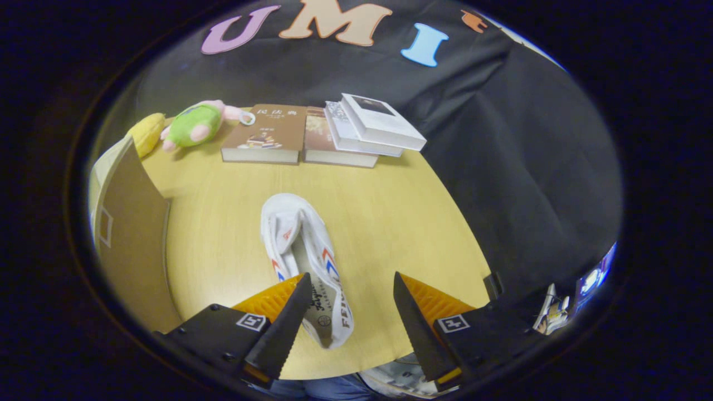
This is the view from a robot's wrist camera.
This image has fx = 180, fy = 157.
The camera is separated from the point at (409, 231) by 334mm.
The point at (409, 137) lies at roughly 371mm from the camera.
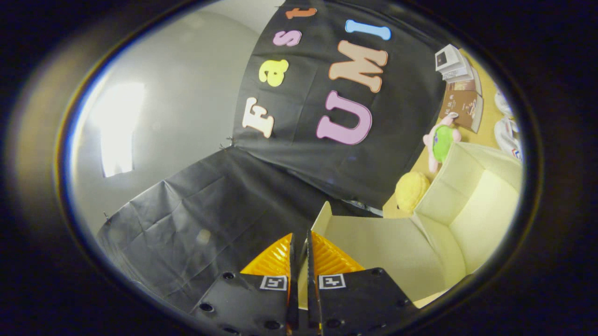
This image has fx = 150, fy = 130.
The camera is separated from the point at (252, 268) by 75mm.
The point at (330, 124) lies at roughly 824mm from the camera.
